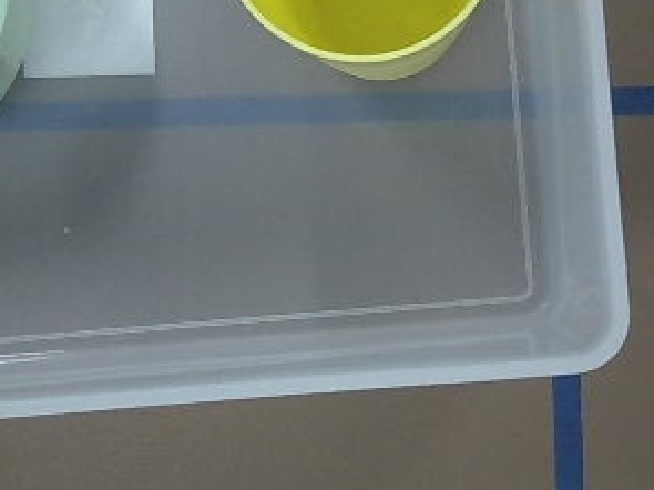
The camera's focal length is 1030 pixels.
**Question:** Can you tell how far the spot at pixel (5,43) is from the camera? Report lengths in m.
**Answer:** 0.346 m

**Question:** Can you tell how far the spot at pixel (293,311) is from the camera? Report lengths in m.
**Answer:** 0.359 m

**Question:** Can you tell how far the spot at pixel (377,43) is from the camera? Report lengths in m.
**Answer:** 0.356 m

**Question:** Can you tell how far the spot at pixel (276,149) is from the camera? Report lengths in m.
**Answer:** 0.362 m

**Question:** Can you tell how far the spot at pixel (238,413) is from the camera? Report lengths in m.
**Answer:** 0.360 m

**Question:** Can you tell how far the spot at pixel (242,47) is from the camera? Report lengths in m.
**Answer:** 0.364 m

**Question:** Estimate the camera's range to the spot at pixel (411,373). Report lengths in m.
**Answer:** 0.256 m

